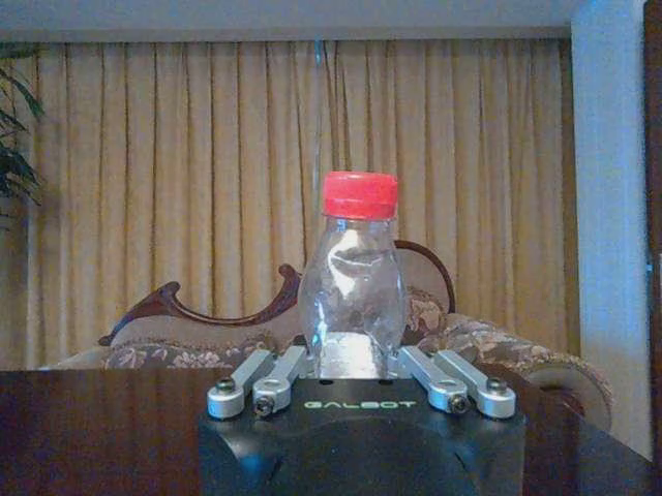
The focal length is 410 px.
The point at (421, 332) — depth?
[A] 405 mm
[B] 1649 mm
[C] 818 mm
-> [B]
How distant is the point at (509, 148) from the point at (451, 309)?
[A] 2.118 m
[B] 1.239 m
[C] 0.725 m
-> [B]
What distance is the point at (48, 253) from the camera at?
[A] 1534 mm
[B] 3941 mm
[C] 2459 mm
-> [C]
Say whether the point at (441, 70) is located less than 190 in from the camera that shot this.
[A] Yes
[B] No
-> [A]
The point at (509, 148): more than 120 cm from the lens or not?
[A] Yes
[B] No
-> [A]
